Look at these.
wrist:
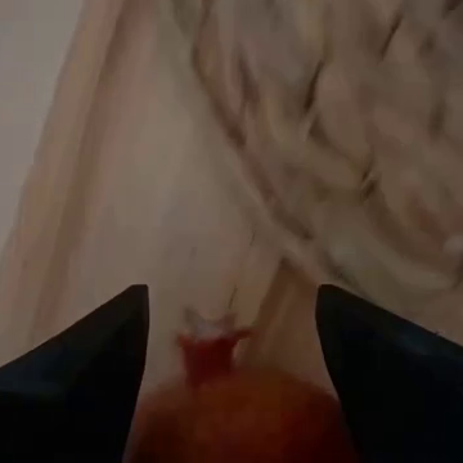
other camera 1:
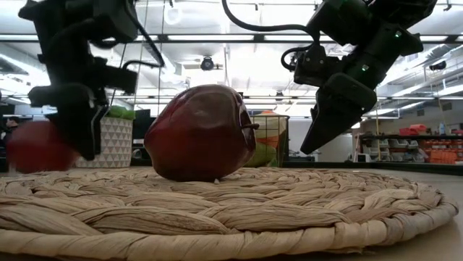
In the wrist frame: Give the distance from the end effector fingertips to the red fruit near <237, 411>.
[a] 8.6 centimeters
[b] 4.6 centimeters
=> b
